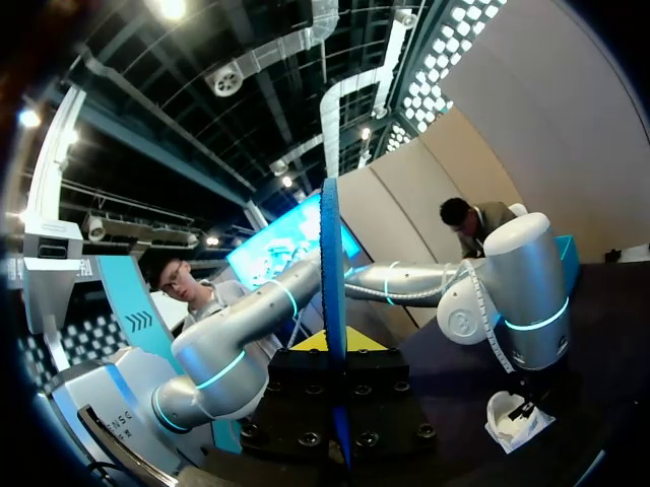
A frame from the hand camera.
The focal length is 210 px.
Is the spot at x=272, y=183 nearer to the camera than the spot at x=482, y=395, or the other way round? Answer in a sentence.
Answer:
The nearer one is the spot at x=482, y=395.
How far from the camera would you say the spot at x=355, y=77 is? Tell me briefly.
Answer:
4.06 m from the camera.
Estimate depth: the spot at x=271, y=235. Tell me briefly.
Answer:
Somewhere near 1.80 m.
Estimate depth: the spot at x=299, y=232. Answer in a sentence.
Answer:
That's 1.83 m.
I'd like the distance from the camera to the spot at x=306, y=226. Tell me briefly.
Answer:
1.83 m.
